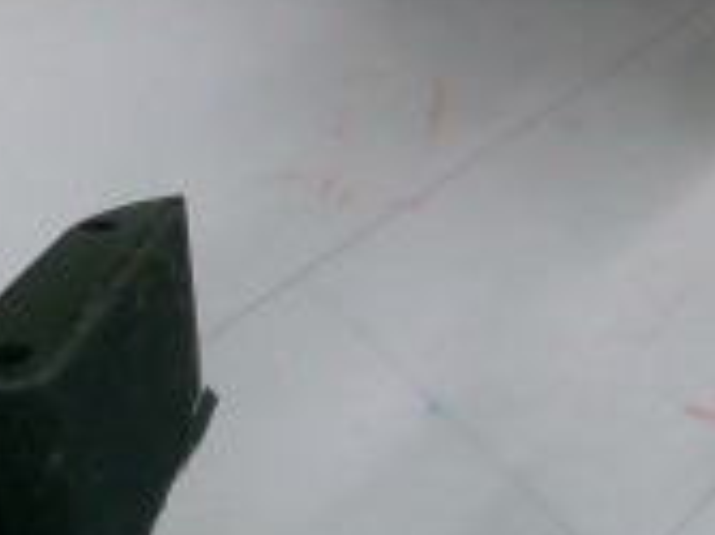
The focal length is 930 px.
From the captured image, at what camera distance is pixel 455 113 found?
0.23 metres

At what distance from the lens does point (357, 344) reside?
0.19 metres

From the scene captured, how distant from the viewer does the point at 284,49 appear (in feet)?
0.82

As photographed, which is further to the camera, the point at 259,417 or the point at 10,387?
the point at 259,417

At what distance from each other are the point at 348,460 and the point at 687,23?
0.16m

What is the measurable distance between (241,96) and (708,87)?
0.394ft

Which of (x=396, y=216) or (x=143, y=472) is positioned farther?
(x=396, y=216)

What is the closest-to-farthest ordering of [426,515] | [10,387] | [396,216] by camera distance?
[10,387] → [426,515] → [396,216]

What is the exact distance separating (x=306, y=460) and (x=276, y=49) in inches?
4.64

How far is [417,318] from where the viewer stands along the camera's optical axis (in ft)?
0.65

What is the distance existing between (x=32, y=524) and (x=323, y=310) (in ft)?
0.40

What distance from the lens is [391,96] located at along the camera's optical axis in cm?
23.9

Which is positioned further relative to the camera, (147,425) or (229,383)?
(229,383)

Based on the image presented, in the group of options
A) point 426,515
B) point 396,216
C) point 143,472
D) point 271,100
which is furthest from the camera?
point 271,100

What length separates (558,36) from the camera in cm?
25.3

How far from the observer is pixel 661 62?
9.71 inches

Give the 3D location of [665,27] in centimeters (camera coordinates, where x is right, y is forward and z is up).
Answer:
(8.5, 25.4, 6.5)

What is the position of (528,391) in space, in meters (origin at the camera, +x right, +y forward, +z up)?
(0.035, 0.187, -0.025)

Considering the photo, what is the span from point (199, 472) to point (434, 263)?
6.9 cm

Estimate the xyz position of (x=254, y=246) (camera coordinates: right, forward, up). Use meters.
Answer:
(-0.022, 0.210, 0.004)

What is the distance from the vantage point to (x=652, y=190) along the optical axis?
0.721 ft

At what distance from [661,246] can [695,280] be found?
0.01 m

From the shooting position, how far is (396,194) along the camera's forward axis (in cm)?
21.9
